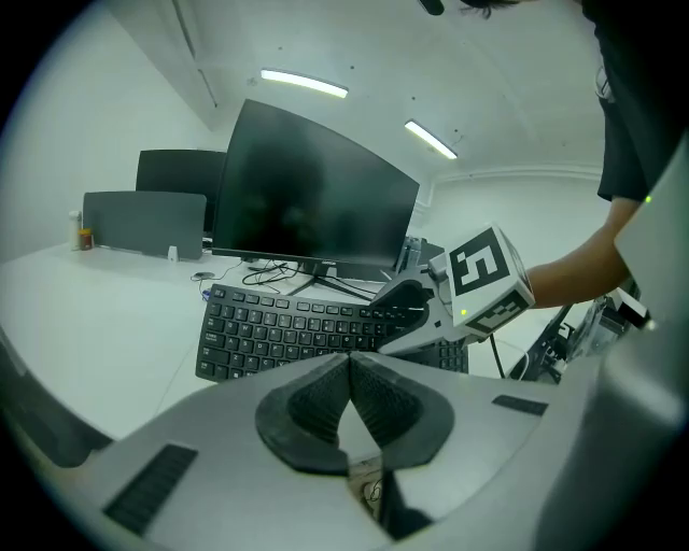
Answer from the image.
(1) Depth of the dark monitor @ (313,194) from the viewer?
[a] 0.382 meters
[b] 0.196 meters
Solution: [a]
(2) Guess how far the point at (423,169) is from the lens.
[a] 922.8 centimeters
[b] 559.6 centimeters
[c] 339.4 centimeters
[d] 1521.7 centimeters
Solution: [c]
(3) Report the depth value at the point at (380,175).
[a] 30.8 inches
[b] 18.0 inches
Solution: [b]
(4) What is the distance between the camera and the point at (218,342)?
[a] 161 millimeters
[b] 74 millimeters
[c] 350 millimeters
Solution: [a]
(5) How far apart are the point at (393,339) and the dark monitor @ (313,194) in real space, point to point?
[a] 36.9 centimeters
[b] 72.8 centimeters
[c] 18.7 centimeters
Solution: [a]
